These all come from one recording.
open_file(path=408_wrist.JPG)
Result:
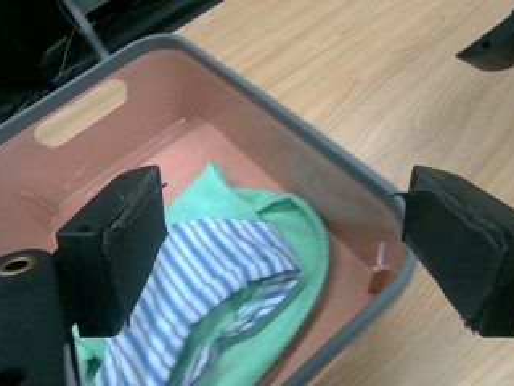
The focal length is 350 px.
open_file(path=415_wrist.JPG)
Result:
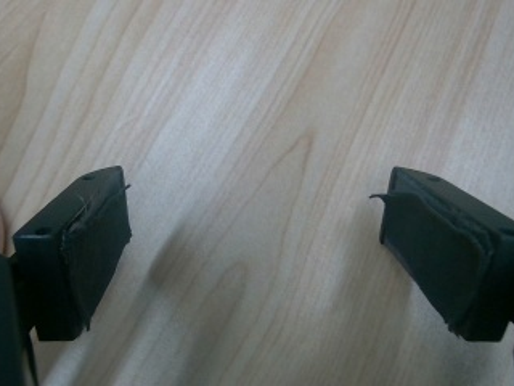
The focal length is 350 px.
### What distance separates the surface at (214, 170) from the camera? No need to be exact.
about 12cm

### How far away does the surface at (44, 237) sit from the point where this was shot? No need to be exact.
about 6cm

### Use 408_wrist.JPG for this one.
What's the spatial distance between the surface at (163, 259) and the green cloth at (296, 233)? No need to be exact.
about 9cm

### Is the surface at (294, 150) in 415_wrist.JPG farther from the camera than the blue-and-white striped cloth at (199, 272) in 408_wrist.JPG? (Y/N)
N

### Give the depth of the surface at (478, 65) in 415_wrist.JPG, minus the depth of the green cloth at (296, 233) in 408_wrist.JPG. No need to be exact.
-12cm

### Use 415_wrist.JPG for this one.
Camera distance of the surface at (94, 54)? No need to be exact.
about 14cm

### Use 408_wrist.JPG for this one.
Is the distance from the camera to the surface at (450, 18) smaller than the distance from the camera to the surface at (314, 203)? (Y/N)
N

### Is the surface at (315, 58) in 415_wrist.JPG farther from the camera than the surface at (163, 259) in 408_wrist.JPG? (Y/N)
N

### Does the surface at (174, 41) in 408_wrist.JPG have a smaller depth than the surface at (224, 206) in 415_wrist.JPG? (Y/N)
N

